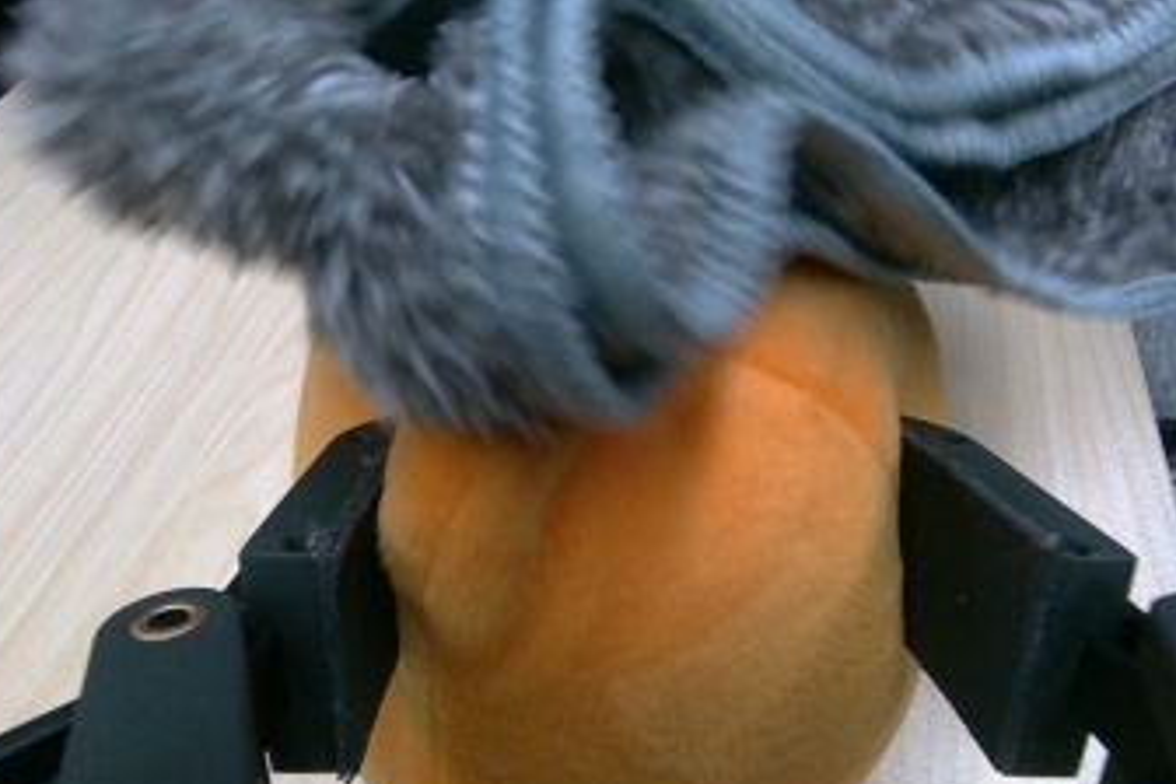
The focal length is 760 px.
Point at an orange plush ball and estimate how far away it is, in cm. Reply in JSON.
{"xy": [656, 673], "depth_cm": 7.3}
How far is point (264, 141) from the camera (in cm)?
7.8
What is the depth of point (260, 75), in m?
0.079
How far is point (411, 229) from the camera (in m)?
0.069
